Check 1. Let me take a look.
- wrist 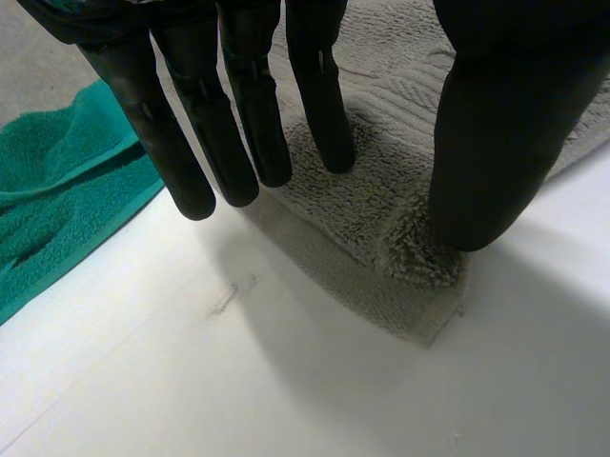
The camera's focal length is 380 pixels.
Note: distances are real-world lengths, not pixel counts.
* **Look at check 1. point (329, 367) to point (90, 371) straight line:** 0.123 metres
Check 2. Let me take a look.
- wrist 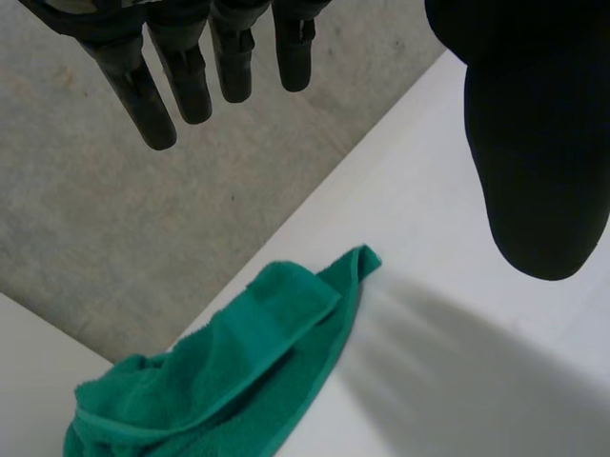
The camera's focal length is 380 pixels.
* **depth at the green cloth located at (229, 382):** 0.323 metres
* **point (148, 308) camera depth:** 0.665 metres
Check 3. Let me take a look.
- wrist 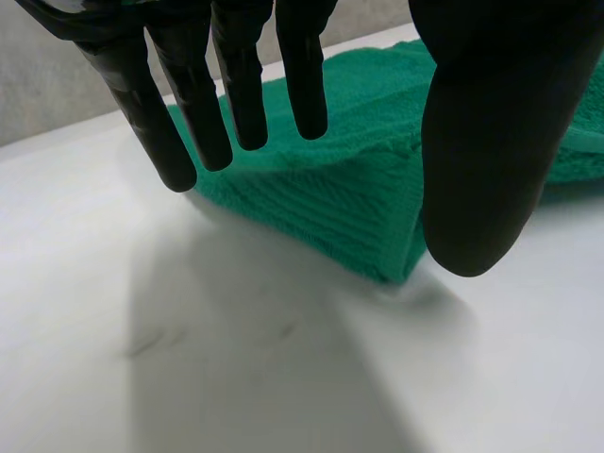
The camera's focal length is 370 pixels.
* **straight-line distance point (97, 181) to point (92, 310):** 0.150 metres
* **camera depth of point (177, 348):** 0.137 metres
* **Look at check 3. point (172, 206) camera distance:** 0.227 metres
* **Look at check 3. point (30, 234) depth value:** 0.224 metres
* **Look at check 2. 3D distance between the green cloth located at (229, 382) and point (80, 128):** 0.487 metres
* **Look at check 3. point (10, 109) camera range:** 0.557 metres
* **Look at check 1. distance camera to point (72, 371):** 0.182 metres
